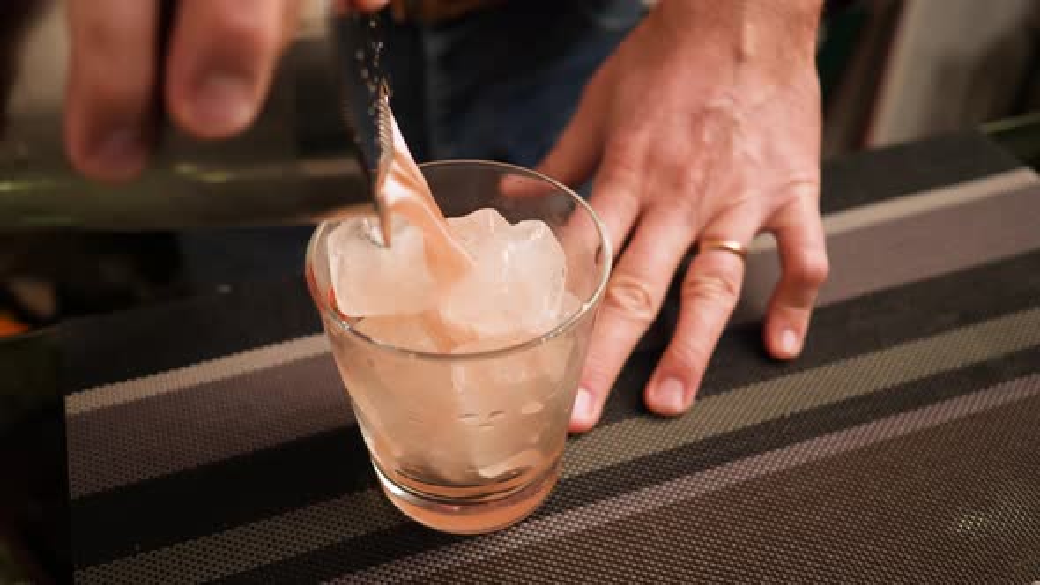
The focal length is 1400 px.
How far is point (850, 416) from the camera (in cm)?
49.9
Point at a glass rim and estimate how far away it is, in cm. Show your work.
Pixel: (499, 349)
Endpoints: (323, 314), (609, 244)
Span in pixels = sqrt((609 - 323)^2 + (314 - 244)^2) = 294 px
True span: about 8.7 cm
Depth = focal length * true span / span in pixels = 1400 * 8.7 / 294 = 41.4 cm
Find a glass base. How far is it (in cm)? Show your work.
Pixel: (469, 508)
Endpoints: (397, 508), (547, 496)
Span in pixels = sqrt((547 - 397)^2 + (508 - 496)^2) = 150 px
True span: about 4.9 cm
Depth = focal length * true span / span in pixels = 1400 * 4.9 / 150 = 45.7 cm
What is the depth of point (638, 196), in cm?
57.2
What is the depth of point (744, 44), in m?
0.620
